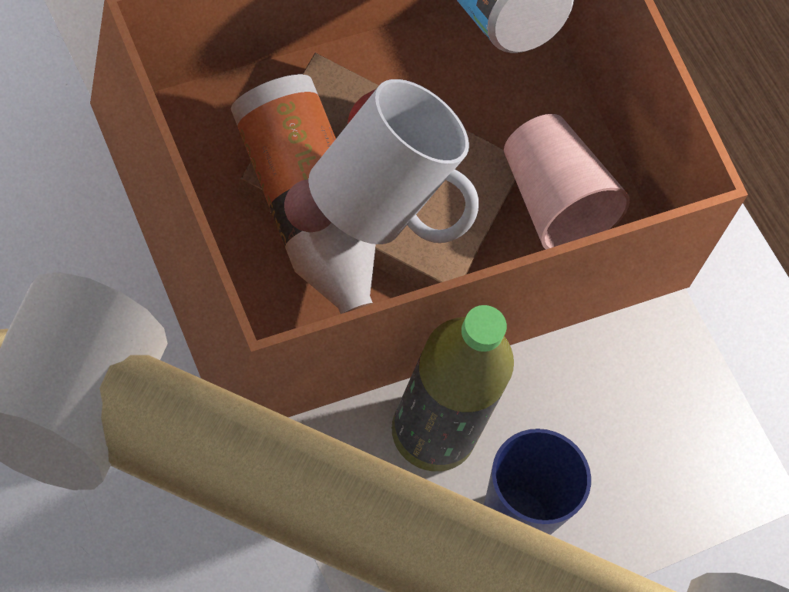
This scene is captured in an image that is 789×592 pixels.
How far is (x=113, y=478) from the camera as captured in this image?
82.69 inches

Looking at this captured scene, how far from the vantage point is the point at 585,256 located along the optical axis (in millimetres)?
2073

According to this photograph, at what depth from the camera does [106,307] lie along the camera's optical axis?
1.661 meters

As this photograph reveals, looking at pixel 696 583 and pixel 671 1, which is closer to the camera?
pixel 696 583

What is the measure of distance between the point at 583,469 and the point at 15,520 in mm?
421

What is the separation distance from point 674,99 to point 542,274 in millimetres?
187

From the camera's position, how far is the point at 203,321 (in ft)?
6.830

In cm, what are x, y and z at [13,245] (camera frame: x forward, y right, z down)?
(216.4, -29.4, -3.9)

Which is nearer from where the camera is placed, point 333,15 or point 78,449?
point 78,449

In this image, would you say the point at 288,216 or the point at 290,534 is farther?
the point at 288,216

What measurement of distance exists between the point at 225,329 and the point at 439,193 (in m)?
0.260

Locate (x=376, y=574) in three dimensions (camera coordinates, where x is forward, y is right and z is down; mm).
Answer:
(1624, -10, 161)

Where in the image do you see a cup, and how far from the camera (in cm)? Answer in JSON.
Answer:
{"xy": [538, 479], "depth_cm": 212.4}

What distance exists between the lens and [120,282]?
85.28 inches

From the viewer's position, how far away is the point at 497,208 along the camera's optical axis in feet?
7.244

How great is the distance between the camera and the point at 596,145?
2.281 m

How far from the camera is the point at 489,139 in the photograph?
226.7cm

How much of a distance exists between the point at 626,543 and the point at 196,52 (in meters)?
0.508
